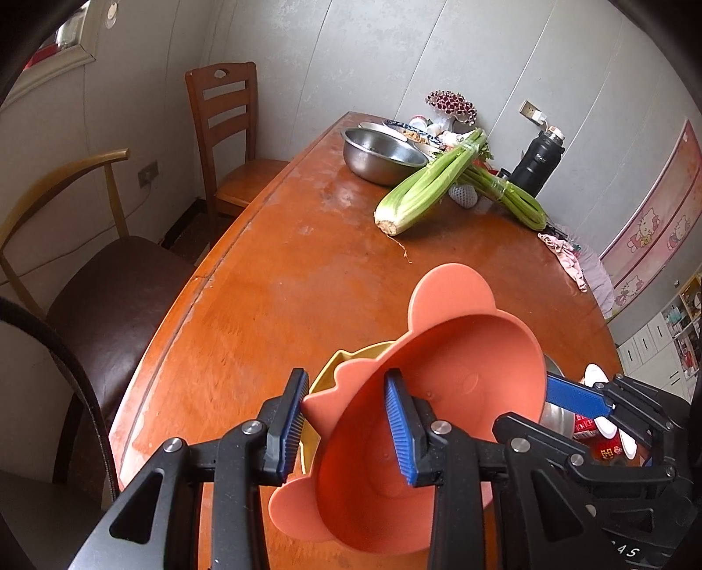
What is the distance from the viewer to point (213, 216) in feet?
2.922

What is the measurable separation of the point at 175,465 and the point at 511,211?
2.355ft

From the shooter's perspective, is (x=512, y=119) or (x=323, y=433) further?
(x=512, y=119)

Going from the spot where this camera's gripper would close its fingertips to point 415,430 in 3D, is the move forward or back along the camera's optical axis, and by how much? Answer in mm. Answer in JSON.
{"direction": "back", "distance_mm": 52}

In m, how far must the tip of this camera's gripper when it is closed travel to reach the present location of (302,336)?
0.106

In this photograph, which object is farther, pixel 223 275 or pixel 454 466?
pixel 223 275

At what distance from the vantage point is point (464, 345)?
0.446 ft

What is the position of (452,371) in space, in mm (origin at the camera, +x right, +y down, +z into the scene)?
(58, 36, 140)

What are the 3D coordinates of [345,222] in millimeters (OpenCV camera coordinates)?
(-3, -111, 346)

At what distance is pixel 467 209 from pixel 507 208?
0.463ft

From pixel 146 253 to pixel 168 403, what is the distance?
0.623 meters

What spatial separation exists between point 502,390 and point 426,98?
106.6 cm

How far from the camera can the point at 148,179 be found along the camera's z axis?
29.76 inches

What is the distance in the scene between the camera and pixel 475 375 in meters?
0.143

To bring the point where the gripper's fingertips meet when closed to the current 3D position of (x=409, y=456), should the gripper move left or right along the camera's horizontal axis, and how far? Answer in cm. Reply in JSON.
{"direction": "right", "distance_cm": 1.9}

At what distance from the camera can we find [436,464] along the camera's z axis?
66 mm

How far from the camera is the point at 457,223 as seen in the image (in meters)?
0.448

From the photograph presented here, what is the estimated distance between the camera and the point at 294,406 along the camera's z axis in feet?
0.306

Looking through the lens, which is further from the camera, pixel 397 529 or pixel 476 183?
pixel 476 183

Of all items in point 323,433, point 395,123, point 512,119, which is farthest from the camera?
point 512,119

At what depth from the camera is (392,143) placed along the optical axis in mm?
473

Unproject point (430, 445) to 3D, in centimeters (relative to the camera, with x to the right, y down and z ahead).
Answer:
(2.6, 4.4, 7.4)

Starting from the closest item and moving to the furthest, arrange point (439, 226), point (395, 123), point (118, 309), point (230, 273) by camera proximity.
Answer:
point (230, 273) → point (439, 226) → point (118, 309) → point (395, 123)

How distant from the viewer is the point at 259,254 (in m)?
0.271

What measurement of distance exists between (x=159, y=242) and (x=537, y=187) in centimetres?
149.2

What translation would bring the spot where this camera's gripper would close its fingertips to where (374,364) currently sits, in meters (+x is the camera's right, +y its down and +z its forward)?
(0.011, -0.012, -0.024)

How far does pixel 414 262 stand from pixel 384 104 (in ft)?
3.026
